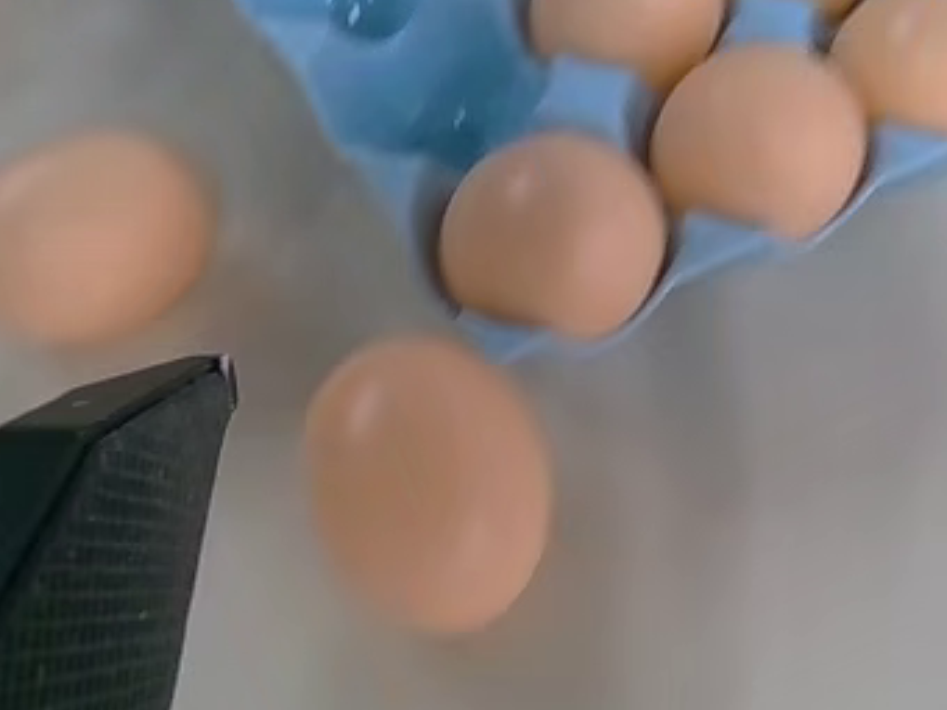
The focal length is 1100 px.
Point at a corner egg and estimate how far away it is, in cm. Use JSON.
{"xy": [552, 238], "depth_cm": 17.9}
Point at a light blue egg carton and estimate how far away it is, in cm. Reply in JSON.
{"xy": [396, 26], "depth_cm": 25.5}
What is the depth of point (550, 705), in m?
0.174
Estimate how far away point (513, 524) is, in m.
0.163
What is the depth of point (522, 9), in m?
0.233
